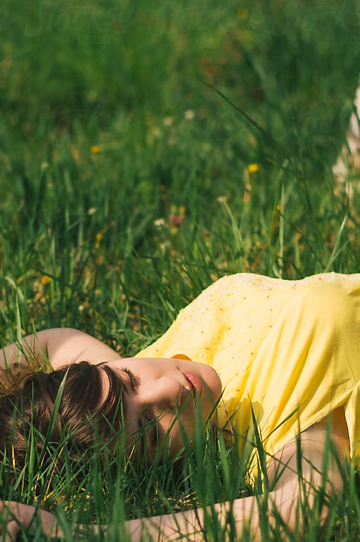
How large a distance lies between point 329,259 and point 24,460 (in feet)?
3.74

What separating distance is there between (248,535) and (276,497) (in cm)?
25

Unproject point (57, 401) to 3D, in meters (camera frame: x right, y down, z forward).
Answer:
(-0.27, 0.29, 2.08)

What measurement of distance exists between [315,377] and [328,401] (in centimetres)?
6

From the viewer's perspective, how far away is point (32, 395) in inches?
84.1

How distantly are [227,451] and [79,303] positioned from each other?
100 centimetres

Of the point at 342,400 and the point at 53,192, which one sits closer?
the point at 342,400

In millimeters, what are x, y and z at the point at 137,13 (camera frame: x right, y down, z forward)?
(-286, -1707, 6418)

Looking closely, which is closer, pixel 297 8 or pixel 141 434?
pixel 141 434

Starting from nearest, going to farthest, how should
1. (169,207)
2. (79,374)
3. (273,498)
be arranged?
1. (273,498)
2. (79,374)
3. (169,207)

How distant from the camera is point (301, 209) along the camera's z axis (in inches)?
124

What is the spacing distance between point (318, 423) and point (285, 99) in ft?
6.66

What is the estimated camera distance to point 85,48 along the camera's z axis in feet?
17.3

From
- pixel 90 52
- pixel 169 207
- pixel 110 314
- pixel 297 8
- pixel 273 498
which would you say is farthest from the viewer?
pixel 297 8

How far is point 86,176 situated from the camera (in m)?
3.65

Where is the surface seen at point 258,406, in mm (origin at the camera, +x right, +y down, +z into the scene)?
(184, 316, 2178)

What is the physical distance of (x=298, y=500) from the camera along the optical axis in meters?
1.75

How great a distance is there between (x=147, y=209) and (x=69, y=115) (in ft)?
4.76

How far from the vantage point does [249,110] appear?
4289mm

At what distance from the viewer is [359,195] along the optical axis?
124 inches

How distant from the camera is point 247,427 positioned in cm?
213

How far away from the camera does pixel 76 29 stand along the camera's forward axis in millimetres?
5883

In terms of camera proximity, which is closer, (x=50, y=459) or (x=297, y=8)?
(x=50, y=459)
